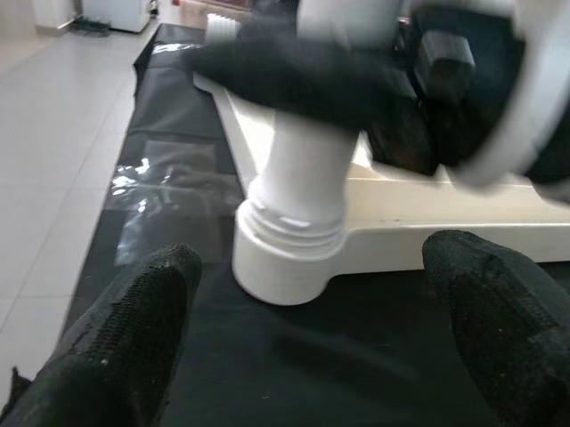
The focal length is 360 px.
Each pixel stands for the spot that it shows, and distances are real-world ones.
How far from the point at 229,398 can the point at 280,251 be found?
0.202ft

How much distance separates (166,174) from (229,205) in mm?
55

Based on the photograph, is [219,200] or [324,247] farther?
[219,200]

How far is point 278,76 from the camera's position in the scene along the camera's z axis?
0.319 feet

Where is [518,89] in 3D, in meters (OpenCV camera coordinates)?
(0.057, -0.032, 0.088)

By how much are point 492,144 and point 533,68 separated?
0.020 metres

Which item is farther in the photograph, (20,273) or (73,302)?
(20,273)

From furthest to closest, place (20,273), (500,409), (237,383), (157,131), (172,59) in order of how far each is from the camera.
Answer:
(20,273)
(172,59)
(157,131)
(237,383)
(500,409)

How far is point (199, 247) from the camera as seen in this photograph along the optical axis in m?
0.201

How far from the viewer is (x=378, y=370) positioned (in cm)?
16.2

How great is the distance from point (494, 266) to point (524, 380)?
21mm

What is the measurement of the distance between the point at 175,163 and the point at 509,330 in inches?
9.87

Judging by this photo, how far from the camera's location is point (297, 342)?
0.164 m

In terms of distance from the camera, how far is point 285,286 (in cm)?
17.0

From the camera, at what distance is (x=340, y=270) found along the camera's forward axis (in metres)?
0.197

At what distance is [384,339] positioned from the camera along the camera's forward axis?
176 millimetres

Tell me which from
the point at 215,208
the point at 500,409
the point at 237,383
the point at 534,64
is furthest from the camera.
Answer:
the point at 215,208

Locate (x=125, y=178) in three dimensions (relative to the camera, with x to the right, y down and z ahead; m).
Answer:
(-0.111, -0.026, 0.244)

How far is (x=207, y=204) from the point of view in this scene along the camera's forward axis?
238 millimetres

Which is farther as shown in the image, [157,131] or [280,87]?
[157,131]

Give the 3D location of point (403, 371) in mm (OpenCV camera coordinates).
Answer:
(53, 71, 164)

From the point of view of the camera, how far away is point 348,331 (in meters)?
0.175

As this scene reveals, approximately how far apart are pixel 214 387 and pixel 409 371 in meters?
0.088
